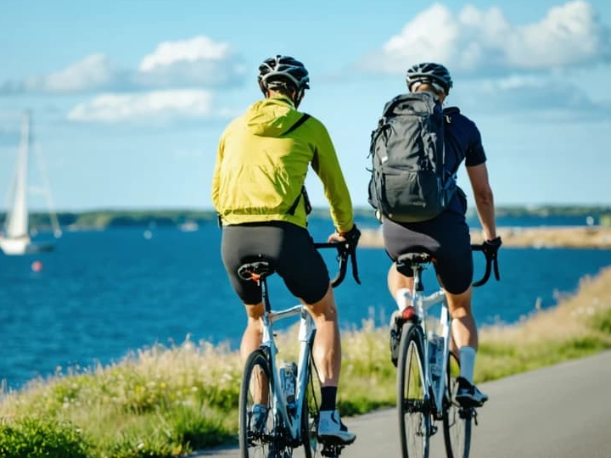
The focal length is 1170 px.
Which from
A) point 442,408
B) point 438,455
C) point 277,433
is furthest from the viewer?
point 438,455

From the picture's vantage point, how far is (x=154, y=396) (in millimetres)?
10781

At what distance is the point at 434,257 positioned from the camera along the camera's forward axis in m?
7.22

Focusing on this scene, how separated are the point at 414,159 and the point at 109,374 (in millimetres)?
5514

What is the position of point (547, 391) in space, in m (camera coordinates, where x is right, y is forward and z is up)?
(2.64, 13.00, -1.77)

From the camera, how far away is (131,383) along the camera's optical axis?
429 inches

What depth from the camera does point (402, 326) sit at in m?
7.25

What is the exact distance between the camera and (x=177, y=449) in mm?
8896

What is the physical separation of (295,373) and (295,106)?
1480 mm

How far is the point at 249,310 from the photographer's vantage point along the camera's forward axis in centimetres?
625

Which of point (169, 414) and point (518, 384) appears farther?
point (518, 384)

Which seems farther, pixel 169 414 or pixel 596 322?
pixel 596 322

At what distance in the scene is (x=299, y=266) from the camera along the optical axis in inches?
239

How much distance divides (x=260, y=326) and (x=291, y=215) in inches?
28.1

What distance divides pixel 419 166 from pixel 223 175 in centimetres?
137

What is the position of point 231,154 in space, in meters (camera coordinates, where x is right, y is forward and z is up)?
(-0.39, 6.13, 0.39)

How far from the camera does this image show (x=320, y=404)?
6.62 meters

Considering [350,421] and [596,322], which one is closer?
[350,421]

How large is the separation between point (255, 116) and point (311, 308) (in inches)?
43.6

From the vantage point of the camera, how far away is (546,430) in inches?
396

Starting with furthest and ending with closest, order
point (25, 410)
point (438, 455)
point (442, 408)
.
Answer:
point (25, 410) → point (438, 455) → point (442, 408)

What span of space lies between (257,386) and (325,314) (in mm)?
564

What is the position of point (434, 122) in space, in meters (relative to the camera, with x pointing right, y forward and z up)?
(0.76, 7.00, 0.63)
